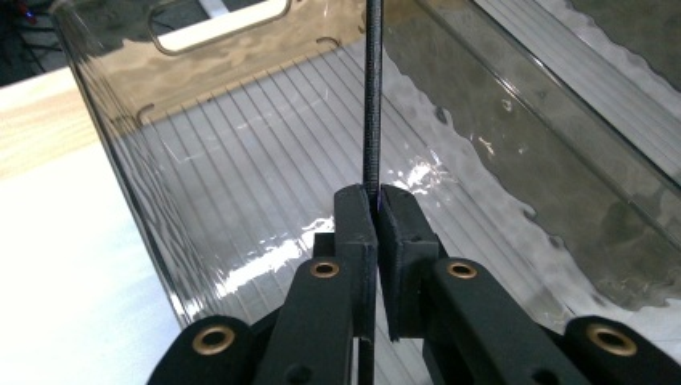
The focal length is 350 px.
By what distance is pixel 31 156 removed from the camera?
213 millimetres

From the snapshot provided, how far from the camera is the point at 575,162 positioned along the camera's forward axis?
0.462 feet

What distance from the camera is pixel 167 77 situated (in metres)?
0.213

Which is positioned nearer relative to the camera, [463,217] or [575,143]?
[575,143]

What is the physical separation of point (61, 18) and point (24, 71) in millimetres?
1099

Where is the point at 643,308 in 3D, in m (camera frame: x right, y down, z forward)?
(0.163, 0.063, 0.186)

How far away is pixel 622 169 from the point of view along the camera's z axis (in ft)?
0.463

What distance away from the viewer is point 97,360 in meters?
0.161

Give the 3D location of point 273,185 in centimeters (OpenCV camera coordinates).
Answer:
(-3.9, -0.4, 20.4)

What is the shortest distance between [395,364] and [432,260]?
0.113 meters

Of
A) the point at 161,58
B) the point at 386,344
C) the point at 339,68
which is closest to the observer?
the point at 386,344

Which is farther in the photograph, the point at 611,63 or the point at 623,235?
the point at 611,63

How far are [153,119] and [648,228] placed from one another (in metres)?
0.255

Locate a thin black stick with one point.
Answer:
[370, 97]

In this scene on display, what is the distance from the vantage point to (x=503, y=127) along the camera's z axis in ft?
0.537

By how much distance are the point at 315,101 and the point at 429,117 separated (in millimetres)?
75

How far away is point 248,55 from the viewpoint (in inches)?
9.14

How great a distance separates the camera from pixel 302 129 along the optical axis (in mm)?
221
